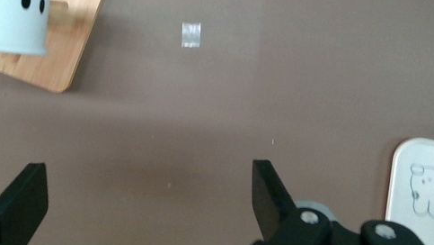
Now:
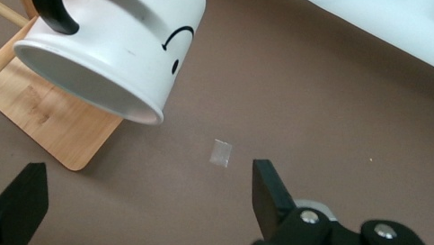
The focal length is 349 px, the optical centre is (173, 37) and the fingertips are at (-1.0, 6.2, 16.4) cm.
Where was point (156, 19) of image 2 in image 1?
out of view
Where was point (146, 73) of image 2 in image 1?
out of view
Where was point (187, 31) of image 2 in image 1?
out of view
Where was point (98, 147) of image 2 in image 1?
[74, 65]
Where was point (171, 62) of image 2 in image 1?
[15, 0]
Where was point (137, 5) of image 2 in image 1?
out of view
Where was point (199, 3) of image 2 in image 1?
out of view
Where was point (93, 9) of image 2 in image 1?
out of view
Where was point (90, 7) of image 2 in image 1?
out of view
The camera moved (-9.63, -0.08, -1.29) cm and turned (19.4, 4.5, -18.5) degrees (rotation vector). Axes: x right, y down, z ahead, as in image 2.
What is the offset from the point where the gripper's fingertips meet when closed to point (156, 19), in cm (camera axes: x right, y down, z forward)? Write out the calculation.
In image 1: out of view, so can't triangulate
Depth ≈ 18.4 cm
Right of the camera = (x − centre x) × depth ÷ focal length = (156 − 173) × 18.4 ÷ 349 = -0.9 cm
Down from the camera = (y − centre y) × depth ÷ focal length = (19 − 37) × 18.4 ÷ 349 = -0.9 cm
From the fingertips = (right, down, depth) − fingertips = (-0.9, -0.9, 18.4) − (-1.0, 6.2, 16.4) = (0.1, -7.1, 2.0) cm
Would closing now pinch that exact spot? no
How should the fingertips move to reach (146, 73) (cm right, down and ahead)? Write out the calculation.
In image 1: out of view, so can't triangulate
Depth ≈ 17.6 cm
Right of the camera = (x − centre x) × depth ÷ focal length = (146 − 173) × 17.6 ÷ 349 = -1.4 cm
Down from the camera = (y − centre y) × depth ÷ focal length = (73 − 37) × 17.6 ÷ 349 = 1.8 cm
From the fingertips = (right, down, depth) − fingertips = (-1.4, 1.8, 17.6) − (-1.0, 6.2, 16.4) = (-0.4, -4.4, 1.2) cm
Would closing now pinch that exact spot? no
